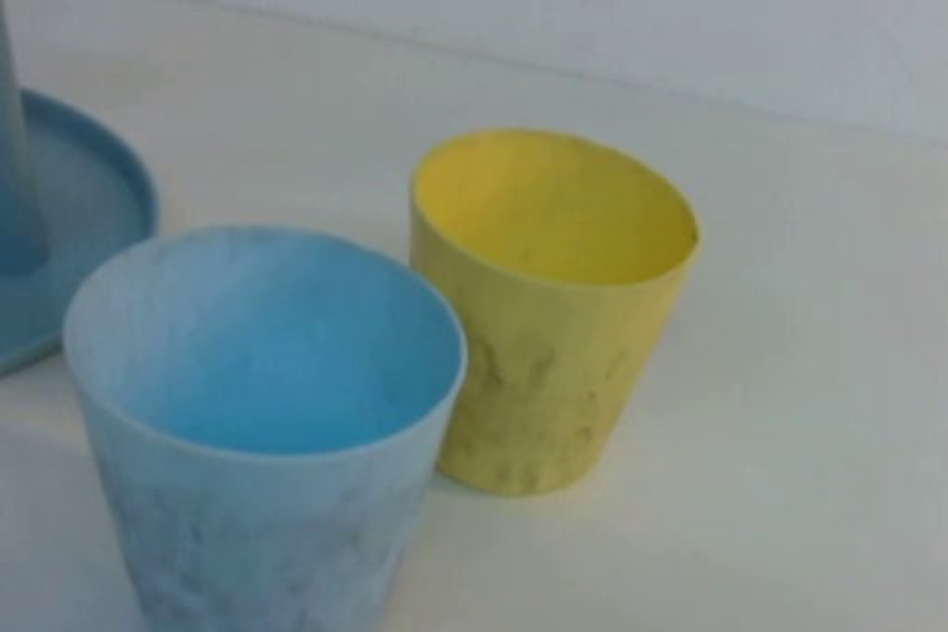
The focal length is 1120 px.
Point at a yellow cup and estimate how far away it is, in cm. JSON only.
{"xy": [551, 303], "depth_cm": 26.7}
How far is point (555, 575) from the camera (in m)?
0.317
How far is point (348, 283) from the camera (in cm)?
26.3
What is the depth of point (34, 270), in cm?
35.5
